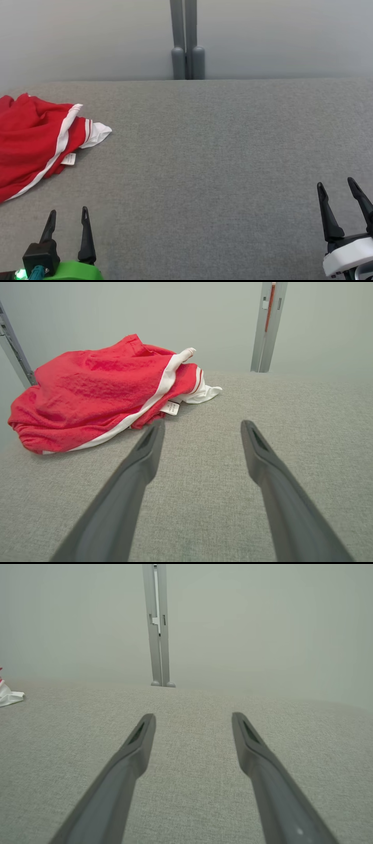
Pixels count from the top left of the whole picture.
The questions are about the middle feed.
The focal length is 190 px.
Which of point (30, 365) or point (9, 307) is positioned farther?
point (30, 365)

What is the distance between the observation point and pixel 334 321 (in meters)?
0.605

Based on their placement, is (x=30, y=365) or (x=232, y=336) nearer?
(x=232, y=336)

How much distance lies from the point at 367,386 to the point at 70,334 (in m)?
0.992

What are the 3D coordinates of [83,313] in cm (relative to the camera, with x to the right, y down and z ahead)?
(-39.3, -41.5, 72.2)

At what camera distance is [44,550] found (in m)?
0.172

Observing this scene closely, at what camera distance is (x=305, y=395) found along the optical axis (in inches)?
12.95

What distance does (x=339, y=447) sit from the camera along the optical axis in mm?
225

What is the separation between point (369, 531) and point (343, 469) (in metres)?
0.066

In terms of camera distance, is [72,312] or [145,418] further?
[72,312]

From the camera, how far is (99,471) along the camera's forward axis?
0.230 metres

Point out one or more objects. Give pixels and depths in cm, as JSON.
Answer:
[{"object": "garment", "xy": [96, 390], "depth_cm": 24.8}, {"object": "label", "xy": [170, 408], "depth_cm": 28.4}]

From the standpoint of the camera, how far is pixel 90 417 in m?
0.245

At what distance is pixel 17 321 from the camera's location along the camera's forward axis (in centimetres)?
77.3

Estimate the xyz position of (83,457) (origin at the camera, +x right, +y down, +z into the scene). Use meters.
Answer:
(-0.131, 0.046, 0.249)

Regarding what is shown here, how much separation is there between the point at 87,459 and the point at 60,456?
41 millimetres

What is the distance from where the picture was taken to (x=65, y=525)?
18.7 cm

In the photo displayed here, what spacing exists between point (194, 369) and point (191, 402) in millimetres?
53
